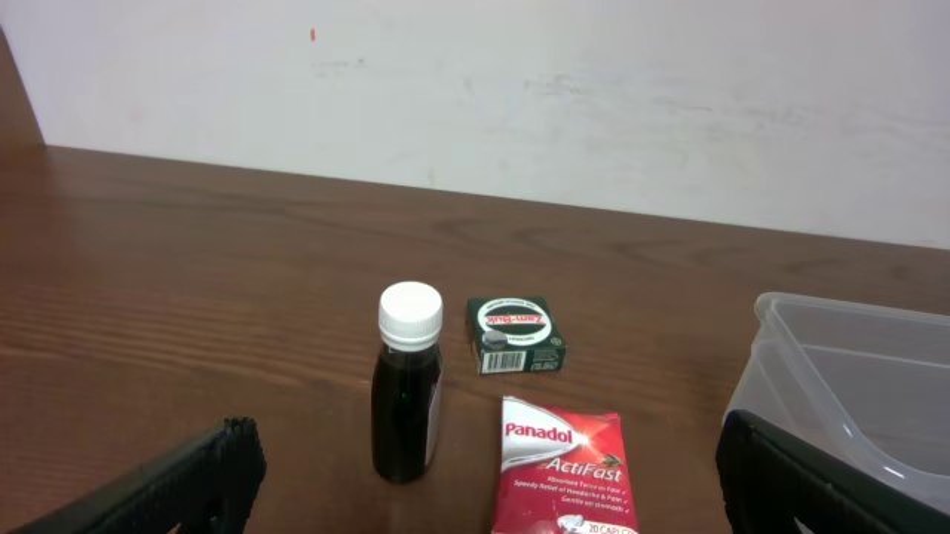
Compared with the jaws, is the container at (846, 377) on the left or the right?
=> Right.
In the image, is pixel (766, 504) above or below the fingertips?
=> Below.
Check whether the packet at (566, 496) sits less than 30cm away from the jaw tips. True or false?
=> True.
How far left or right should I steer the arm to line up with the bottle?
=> 3.3cm to the left.
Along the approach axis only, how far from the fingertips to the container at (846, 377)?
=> 17.9cm.
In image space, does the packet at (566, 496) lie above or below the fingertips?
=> Below.
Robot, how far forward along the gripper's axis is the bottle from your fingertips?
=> 11.2cm.
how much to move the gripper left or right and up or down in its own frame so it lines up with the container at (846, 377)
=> 24.1cm to the right and 12.9cm down.
